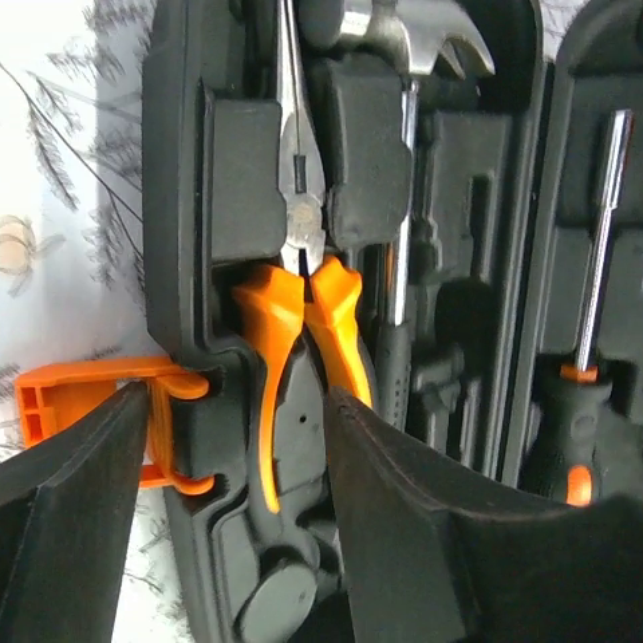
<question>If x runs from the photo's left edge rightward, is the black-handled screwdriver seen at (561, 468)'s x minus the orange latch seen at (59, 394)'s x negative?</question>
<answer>No</answer>
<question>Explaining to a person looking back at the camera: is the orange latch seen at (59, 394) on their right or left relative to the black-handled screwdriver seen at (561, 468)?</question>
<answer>Right</answer>
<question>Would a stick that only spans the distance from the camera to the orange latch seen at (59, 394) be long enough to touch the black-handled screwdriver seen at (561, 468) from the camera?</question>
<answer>No</answer>
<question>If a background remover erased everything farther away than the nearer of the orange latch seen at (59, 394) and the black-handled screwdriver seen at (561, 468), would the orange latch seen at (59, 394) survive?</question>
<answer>Yes</answer>
